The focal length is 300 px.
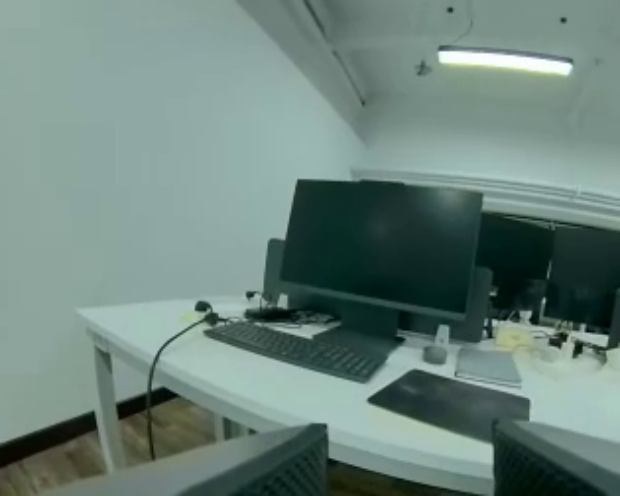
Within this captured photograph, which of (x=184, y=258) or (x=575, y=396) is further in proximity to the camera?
(x=184, y=258)

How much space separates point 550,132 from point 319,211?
3.693 m

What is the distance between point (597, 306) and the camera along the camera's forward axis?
0.693 meters

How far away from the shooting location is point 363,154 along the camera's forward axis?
407.3cm

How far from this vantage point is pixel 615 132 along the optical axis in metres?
2.299

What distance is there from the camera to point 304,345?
65.1cm

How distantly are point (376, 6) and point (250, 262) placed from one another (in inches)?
112.97

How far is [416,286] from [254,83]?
215.3 cm

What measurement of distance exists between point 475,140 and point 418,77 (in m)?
1.153

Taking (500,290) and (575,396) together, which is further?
(500,290)

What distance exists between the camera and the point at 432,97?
3.711 meters

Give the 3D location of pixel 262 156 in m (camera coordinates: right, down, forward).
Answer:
(-0.386, -0.714, 2.412)

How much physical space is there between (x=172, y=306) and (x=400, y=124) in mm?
3834

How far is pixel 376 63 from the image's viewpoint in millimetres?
3601

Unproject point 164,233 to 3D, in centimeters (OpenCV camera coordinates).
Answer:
(-82.1, -8.9, 172.3)

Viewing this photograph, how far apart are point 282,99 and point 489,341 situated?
98.07 inches

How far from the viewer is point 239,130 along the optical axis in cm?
215.4

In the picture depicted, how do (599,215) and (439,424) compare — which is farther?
(599,215)

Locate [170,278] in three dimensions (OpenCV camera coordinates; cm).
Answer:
(-81.3, 16.2, 176.6)

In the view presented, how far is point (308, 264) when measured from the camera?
0.849m

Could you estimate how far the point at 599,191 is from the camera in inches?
90.48

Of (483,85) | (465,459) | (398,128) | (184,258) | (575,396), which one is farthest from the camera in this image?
(398,128)

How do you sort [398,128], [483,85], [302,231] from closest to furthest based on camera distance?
[302,231] → [483,85] → [398,128]
